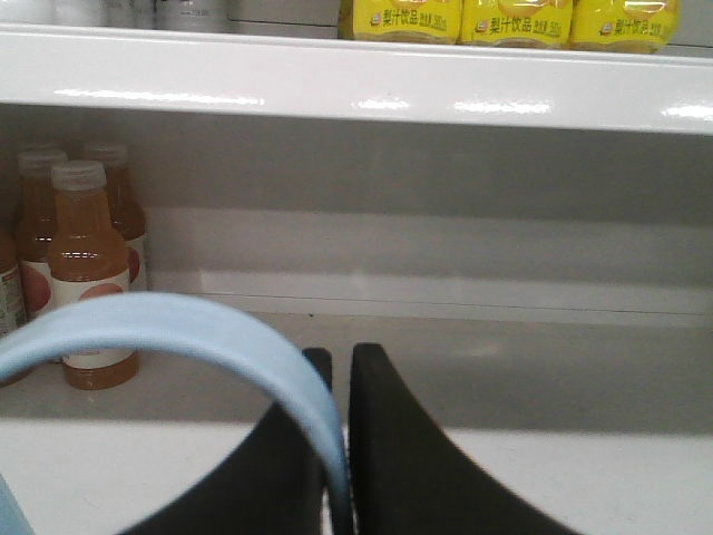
Prompt: What depth does the camera see the point at <426, 144> at, in inches? Use a full sentence.
Response: The point at <426, 144> appears at a camera distance of 23.1 inches.

Prompt: how far apart the pale blue basket handle at <167, 336> and the white shelf at <501, 380>
I need it in inches. Use a full sentence.
Response: The white shelf at <501, 380> lies at a distance from the pale blue basket handle at <167, 336> of about 19.7 inches.

Prompt: Say the depth of the white shelf at <501, 380>. I need it in inches. Use a full sentence.
Response: The estimated depth of the white shelf at <501, 380> from the camera is 21.2 inches.

Prompt: In the actual world, the point at <538, 161> is how far from the point at <397, 220>, in inches? Use a full sentence.
Response: The point at <538, 161> and the point at <397, 220> sit about 6.5 inches from each other.

Prompt: How far would I have to move to get from the point at <426, 144> to the point at <650, 96> in a straight line, in inches? Use a full sentence.
Response: The 3D distance between the point at <426, 144> and the point at <650, 96> comes to 14.1 inches.

Prompt: For my depth test, please say which of the pale blue basket handle at <167, 336> and the point at <538, 161> is the farther object. Use a full sentence.
Response: Seen from the camera, of the pale blue basket handle at <167, 336> and the point at <538, 161> the further one is the point at <538, 161>.

